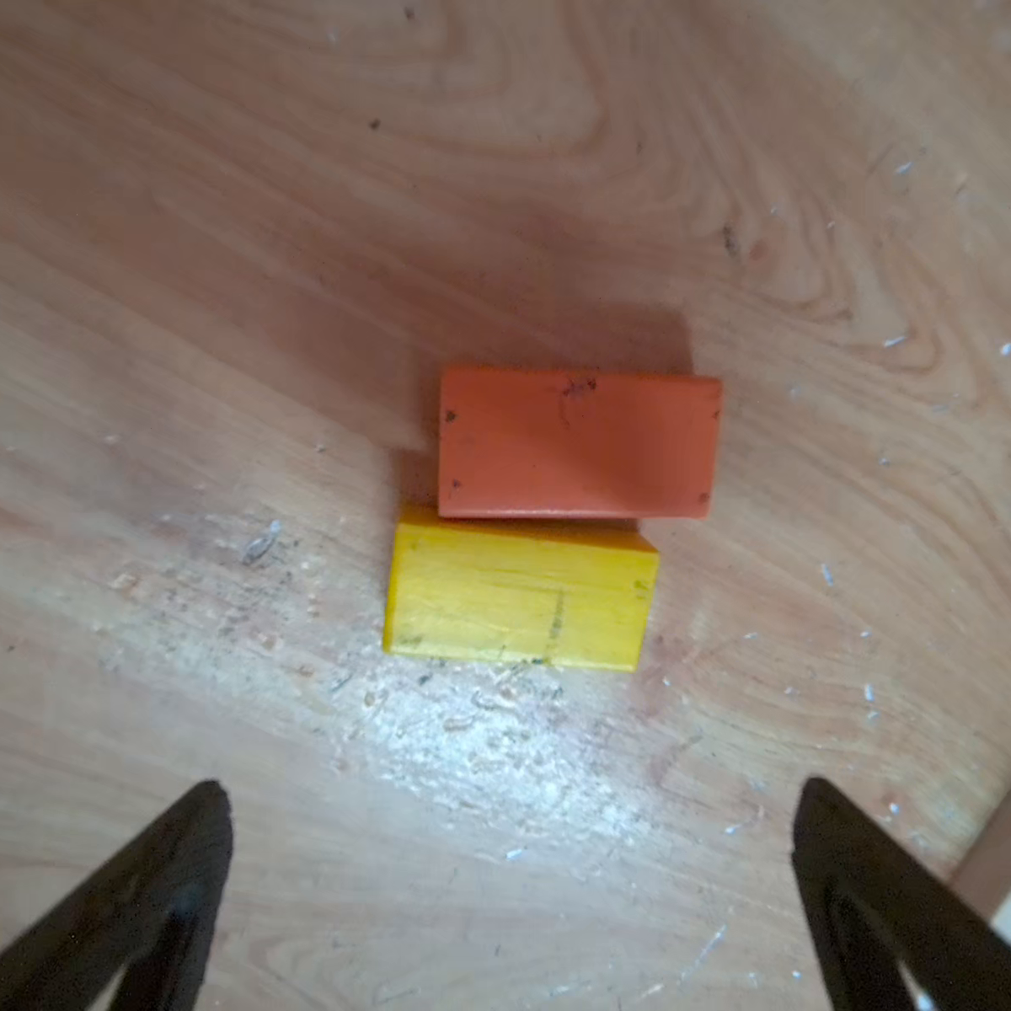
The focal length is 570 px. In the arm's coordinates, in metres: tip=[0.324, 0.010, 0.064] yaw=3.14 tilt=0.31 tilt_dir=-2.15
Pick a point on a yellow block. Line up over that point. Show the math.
Yellow block: at (498, 591)
Going straight down, the gripper lands at: (477, 660)
Error right in the picture ≈ 0.004 m
Error up in the picture ≈ 0.022 m
Picture right, in the arm's axes = (cos(yaw), sin(yaw)) = (cos(3.14), sin(3.14)) = (-1.000, 0.002)
Picture up, in the arm's axes = (-sin(yaw), cos(yaw)) = (-0.002, -1.000)
Move = error right × picture right + error up × picture up = 0.004 × (-1.000, 0.002) + 0.022 × (-0.002, -1.000) = (-0.004, -0.022) m
Target = tip + move = (0.324, 0.010) + (-0.004, -0.022) = (0.320, -0.012) m
Length of the move = √((-0.004)² + (-0.022)²) = 0.022 m
Already lined up (within 0.02 m)? 0.022 ≥ 0.02, so no
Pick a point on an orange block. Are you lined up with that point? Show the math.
Orange block: at (554, 444)
Going straight down, the gripper lands at: (477, 660)
Error right in the picture ≈ 0.016 m
Error up in the picture ≈ 0.052 m
Picture right, in the arm's axes = (cos(yaw), sin(yaw)) = (cos(3.14), sin(3.14)) = (-1.000, 0.002)
Picture up, in the arm's axes = (-sin(yaw), cos(yaw)) = (-0.002, -1.000)
Move = error right × picture right + error up × picture up = 0.016 × (-1.000, 0.002) + 0.052 × (-0.002, -1.000) = (-0.016, -0.052) m
Target = tip + move = (0.324, 0.010) + (-0.016, -0.052) = (0.308, -0.042) m
Length of the move = √((-0.016)² + (-0.052)²) = 0.054 m
Lined up (within 0.02 m)? 0.054 ≥ 0.02, so no
